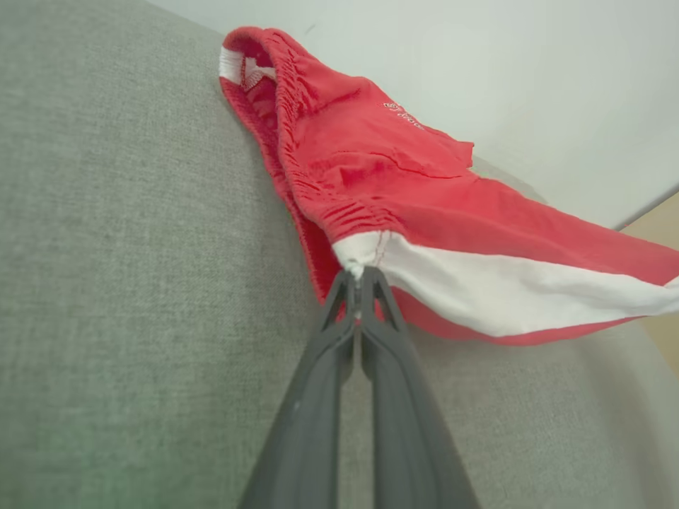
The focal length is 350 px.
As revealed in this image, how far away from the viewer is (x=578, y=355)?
29.0 cm

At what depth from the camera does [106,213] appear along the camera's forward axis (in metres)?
0.128

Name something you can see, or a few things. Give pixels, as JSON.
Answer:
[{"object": "gathered waistband", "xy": [353, 267]}]

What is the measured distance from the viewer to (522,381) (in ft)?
0.715

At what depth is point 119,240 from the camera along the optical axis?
12.4cm

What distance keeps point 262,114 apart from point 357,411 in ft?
0.584

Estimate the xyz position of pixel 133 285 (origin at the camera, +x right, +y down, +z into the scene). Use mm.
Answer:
(-70, 11, 118)

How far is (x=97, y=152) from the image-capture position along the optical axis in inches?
5.56

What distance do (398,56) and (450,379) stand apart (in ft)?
1.668

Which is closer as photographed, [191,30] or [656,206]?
[191,30]

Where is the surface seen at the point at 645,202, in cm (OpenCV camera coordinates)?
(99.3, -17.1, 104.7)

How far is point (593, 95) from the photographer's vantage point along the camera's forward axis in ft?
2.209

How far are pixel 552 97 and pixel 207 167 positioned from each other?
2.409 ft

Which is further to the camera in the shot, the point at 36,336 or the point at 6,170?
the point at 6,170

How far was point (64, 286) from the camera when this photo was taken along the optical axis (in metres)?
0.106

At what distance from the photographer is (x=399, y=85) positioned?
0.563 m

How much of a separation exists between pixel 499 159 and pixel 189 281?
0.774m

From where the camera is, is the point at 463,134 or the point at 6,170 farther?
the point at 463,134
